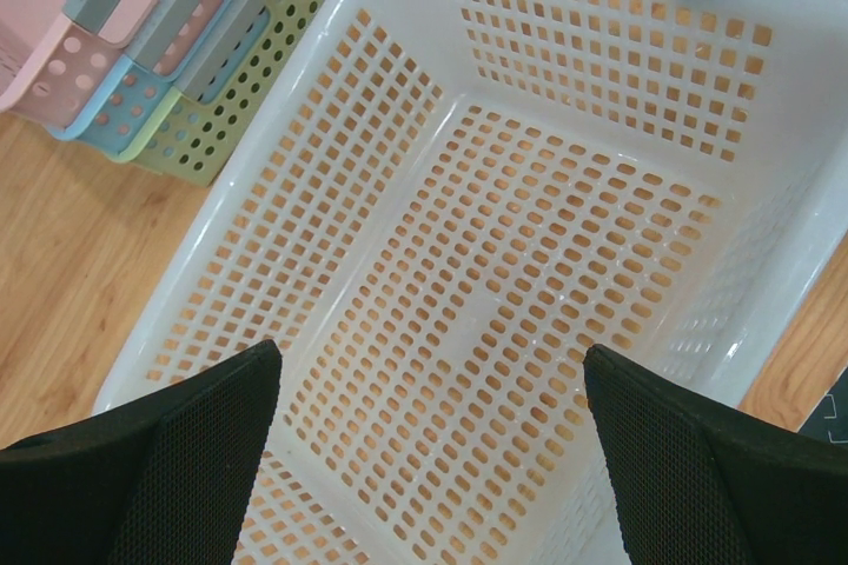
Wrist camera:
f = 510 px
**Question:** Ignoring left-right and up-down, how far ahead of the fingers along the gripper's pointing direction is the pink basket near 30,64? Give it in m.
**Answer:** 0.168 meters

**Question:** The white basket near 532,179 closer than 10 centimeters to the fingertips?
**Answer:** no

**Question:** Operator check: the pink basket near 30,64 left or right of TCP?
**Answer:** left

